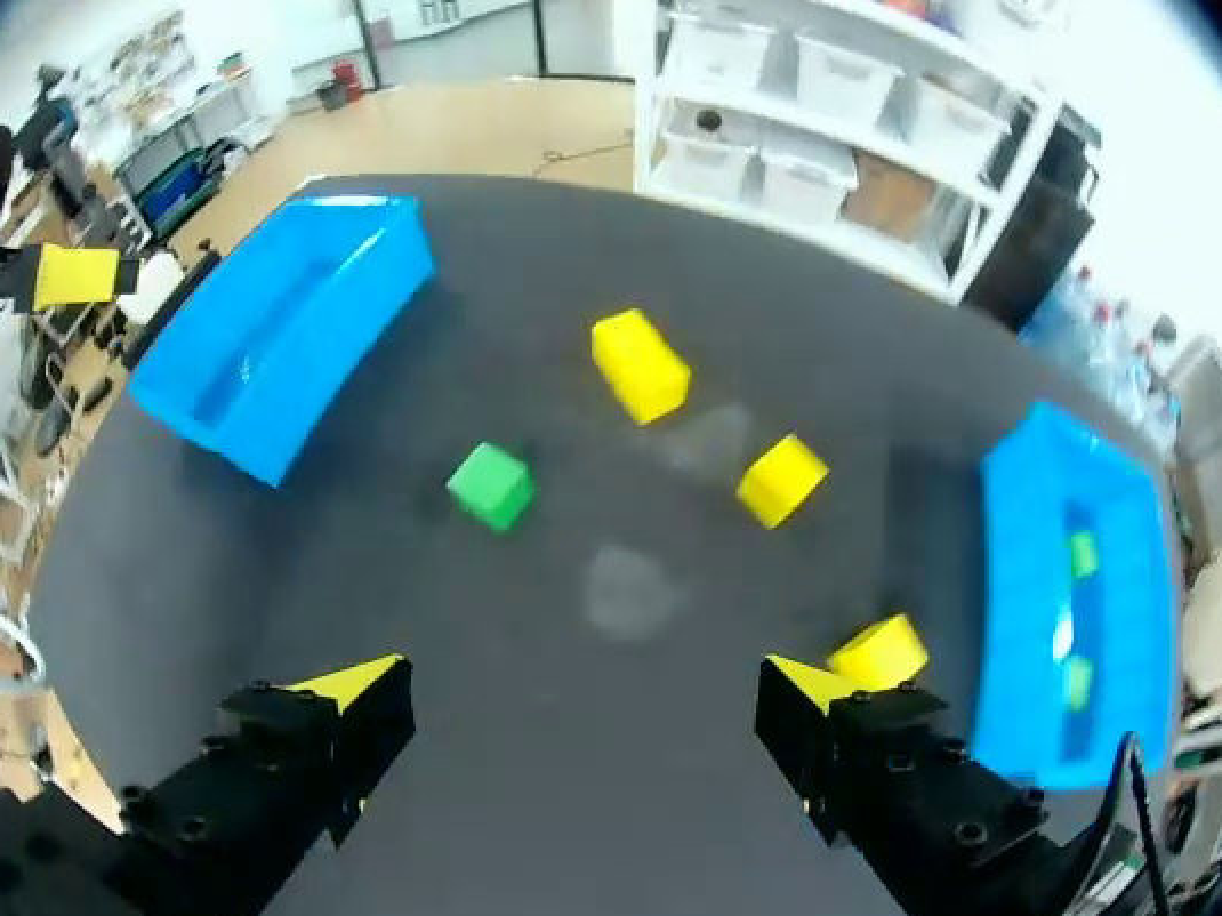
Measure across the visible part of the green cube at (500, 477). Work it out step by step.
True size ~ 3.7 cm
Edges: (471, 513), (518, 457)
Apparent size = sqrt((518 - 471)**2 + (513 - 457)**2) = 73 px
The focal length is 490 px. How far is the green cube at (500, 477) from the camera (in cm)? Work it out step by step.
Distance from the camera = focal length * true size / apparent size = 490 * 3.7 / 73 = 24.8 cm
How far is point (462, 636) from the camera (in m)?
0.232
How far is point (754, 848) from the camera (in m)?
0.182
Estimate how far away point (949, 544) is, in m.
0.243
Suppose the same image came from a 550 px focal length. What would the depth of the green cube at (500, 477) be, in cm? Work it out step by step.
Distance from the camera = focal length * true size / apparent size = 550 * 3.7 / 73 = 27.9 cm
